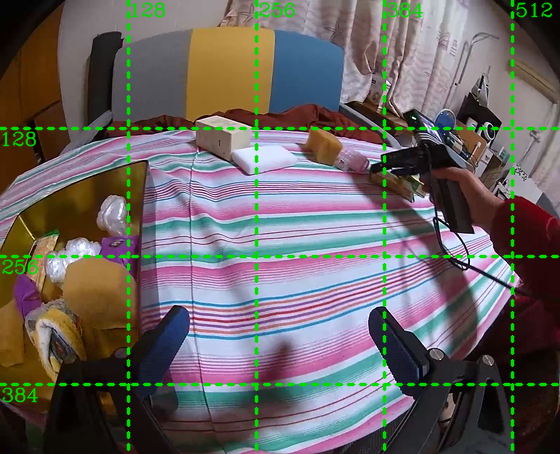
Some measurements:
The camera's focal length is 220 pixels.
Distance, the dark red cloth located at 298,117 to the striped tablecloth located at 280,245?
53.1 centimetres.
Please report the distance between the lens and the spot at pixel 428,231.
30.8 centimetres.
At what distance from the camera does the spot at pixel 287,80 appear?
77.7 centimetres.
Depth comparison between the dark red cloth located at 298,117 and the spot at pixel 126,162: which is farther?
The dark red cloth located at 298,117.
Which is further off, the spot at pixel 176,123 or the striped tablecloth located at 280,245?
The spot at pixel 176,123.
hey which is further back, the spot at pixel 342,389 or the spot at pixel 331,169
The spot at pixel 331,169.
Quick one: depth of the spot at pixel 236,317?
17.2 centimetres.
